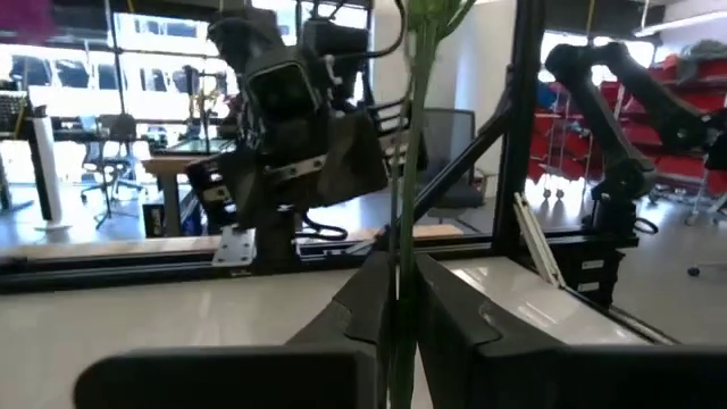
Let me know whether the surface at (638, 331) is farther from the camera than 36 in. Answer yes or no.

no

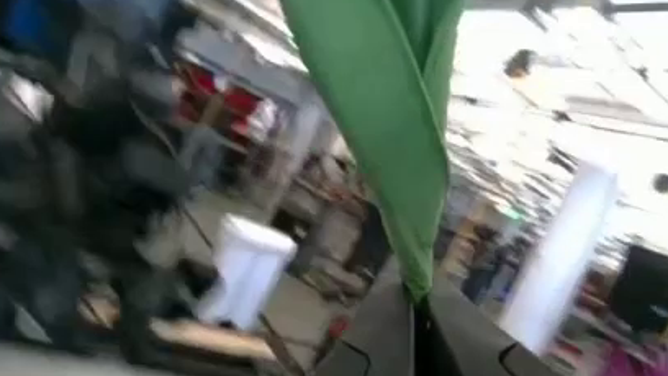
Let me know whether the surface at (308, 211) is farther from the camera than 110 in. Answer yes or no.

yes

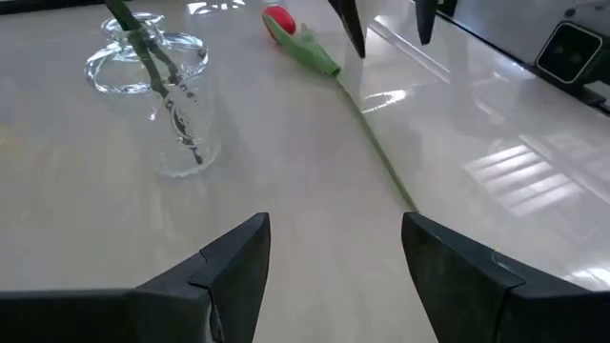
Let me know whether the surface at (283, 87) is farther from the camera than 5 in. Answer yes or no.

yes

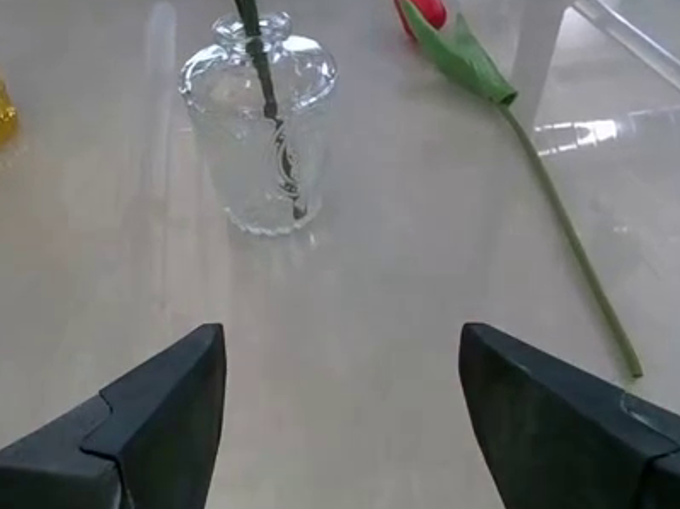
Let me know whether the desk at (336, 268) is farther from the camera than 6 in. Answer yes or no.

yes

